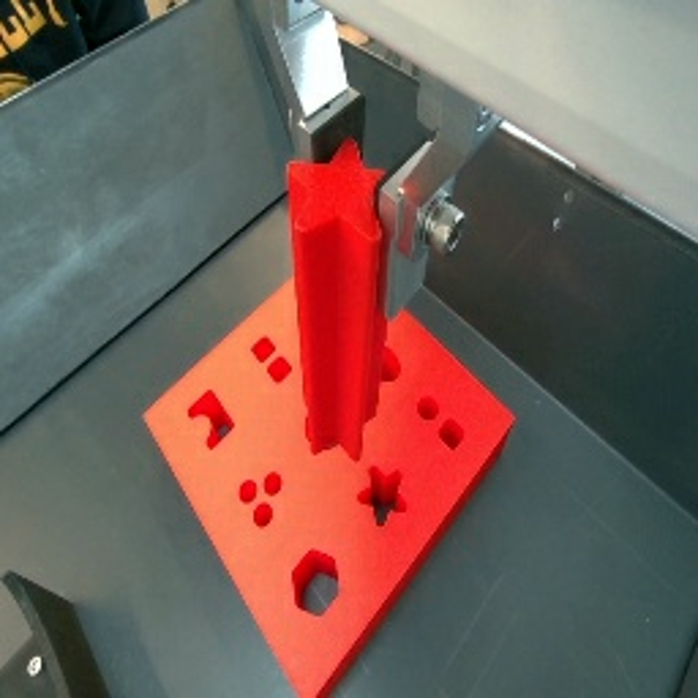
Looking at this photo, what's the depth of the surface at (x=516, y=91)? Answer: around 68 mm
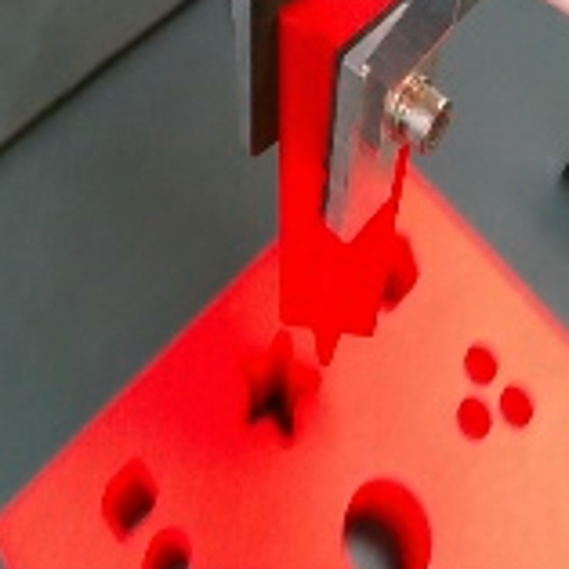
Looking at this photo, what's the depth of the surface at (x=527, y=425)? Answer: around 251 mm
